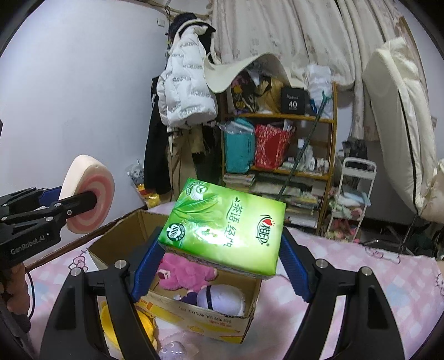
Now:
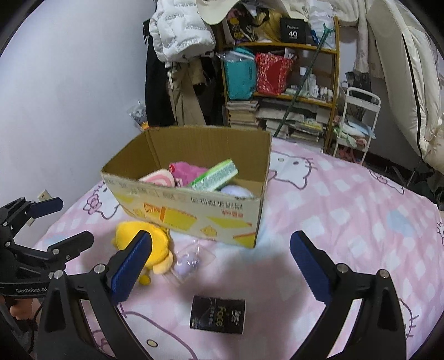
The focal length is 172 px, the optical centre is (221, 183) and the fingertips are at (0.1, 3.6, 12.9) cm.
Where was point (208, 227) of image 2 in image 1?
[195, 326]
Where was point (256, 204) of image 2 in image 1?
[245, 321]
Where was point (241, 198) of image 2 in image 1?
[230, 316]
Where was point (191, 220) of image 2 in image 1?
[178, 318]
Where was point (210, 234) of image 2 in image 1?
[197, 330]
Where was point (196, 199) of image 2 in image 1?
[184, 309]
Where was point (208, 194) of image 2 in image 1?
[196, 309]
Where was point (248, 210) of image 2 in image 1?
[236, 324]
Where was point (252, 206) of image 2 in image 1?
[241, 322]
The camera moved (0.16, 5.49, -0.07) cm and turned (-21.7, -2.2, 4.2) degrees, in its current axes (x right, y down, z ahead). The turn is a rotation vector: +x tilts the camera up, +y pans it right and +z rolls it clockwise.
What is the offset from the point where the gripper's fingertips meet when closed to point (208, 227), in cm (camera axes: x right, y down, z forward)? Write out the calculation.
In image 1: (195, 326)
Lens distortion: too large to triangulate
Depth by eye ≈ 21.7 cm
Right of the camera ≈ -1.6 cm
Down from the camera ≈ 5.7 cm
Offset = (right, down, depth) - fingertips = (-1.6, 5.7, 21.7) - (0.1, 3.6, 12.9) = (-1.7, 2.1, 8.8) cm
Would closing now pinch that exact spot? no
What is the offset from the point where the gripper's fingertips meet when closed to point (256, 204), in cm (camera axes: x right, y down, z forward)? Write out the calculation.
In image 1: (245, 321)
Lens distortion: too large to triangulate
Depth by eye ≈ 16.1 cm
Right of the camera = (x - centre x) · depth / focal length = (256 - 221) · 16.1 / 172 = 3.3 cm
Down from the camera = (y - centre y) · depth / focal length = (204 - 183) · 16.1 / 172 = 2.0 cm
Offset = (right, down, depth) - fingertips = (3.3, 2.0, 16.1) - (0.1, 3.6, 12.9) = (3.2, -1.6, 3.2) cm
Would closing now pinch that exact spot? no
